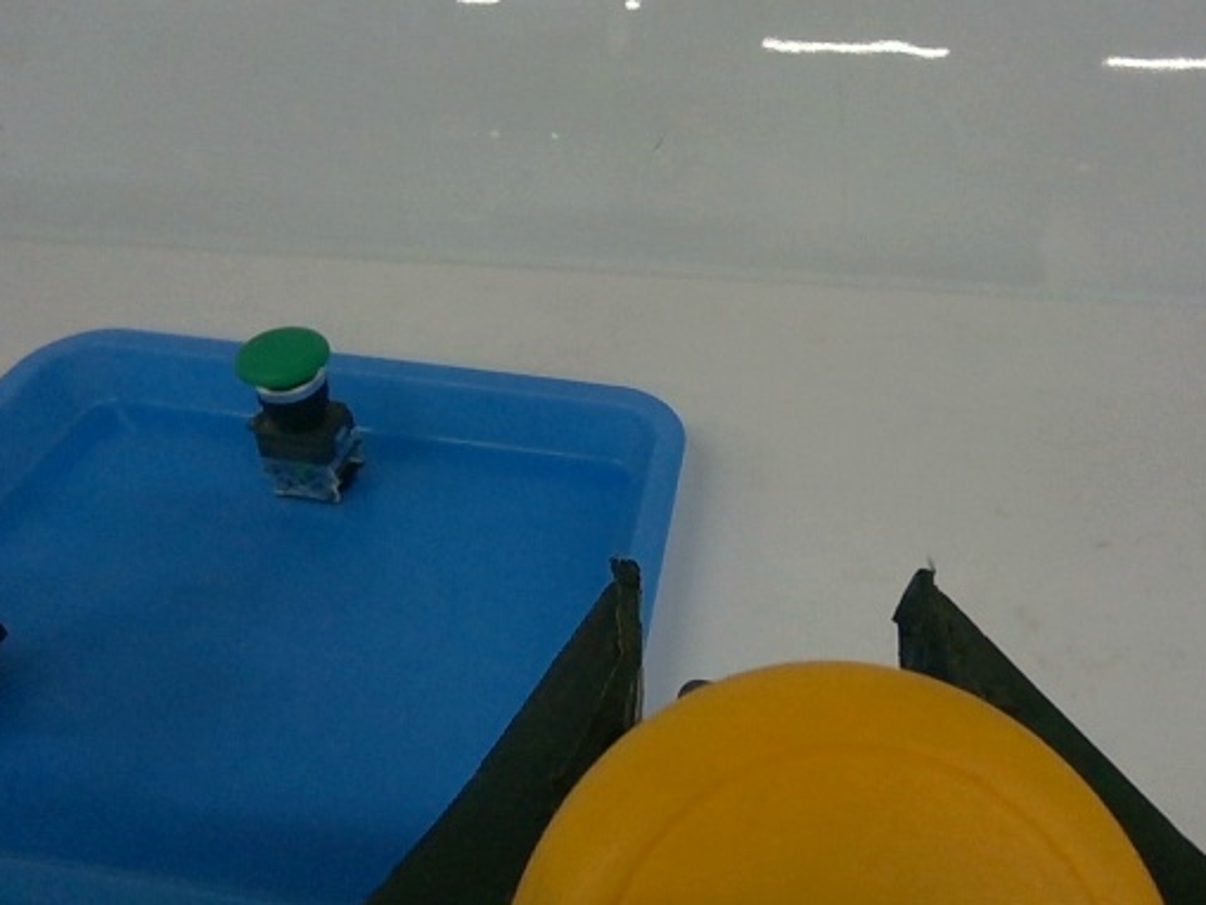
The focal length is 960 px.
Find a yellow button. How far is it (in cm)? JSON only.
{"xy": [844, 816], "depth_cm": 6.3}
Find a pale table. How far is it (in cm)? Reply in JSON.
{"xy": [1046, 496], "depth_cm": 46.2}
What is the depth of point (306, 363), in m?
0.391
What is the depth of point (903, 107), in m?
0.567
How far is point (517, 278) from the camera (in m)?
0.593
